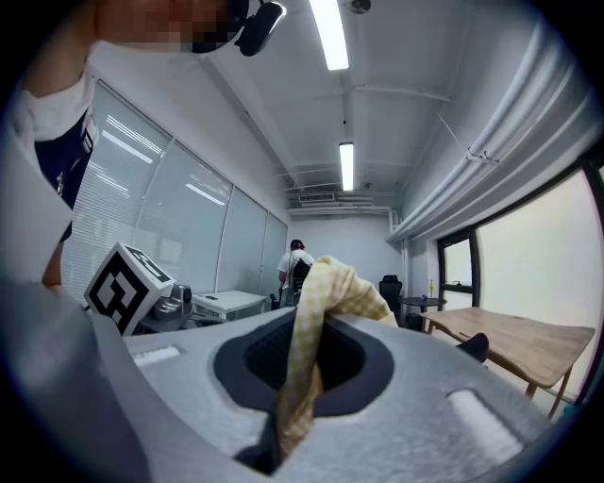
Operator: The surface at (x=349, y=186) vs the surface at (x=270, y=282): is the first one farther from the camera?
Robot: No.
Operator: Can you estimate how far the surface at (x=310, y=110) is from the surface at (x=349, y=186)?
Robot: Around 1.60 meters.
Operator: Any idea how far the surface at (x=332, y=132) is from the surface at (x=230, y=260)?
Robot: Around 2.89 meters.
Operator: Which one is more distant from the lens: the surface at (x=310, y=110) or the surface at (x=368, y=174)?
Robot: The surface at (x=368, y=174).
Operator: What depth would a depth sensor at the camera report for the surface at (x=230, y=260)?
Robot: Around 2.18 meters.
